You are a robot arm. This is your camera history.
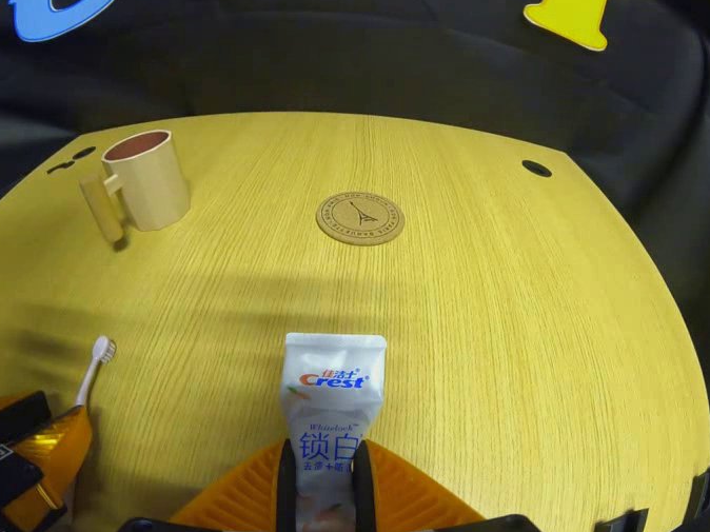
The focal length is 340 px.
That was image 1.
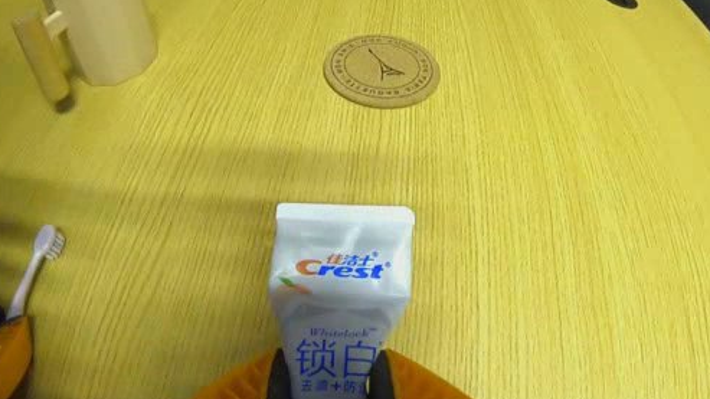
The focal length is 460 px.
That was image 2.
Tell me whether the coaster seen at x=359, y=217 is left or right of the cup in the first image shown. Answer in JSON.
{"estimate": "right"}

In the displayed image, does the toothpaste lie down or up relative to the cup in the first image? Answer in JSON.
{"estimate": "down"}

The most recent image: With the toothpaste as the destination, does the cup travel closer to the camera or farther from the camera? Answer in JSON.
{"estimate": "closer"}

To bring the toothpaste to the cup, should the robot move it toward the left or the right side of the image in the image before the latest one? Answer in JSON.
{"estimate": "left"}

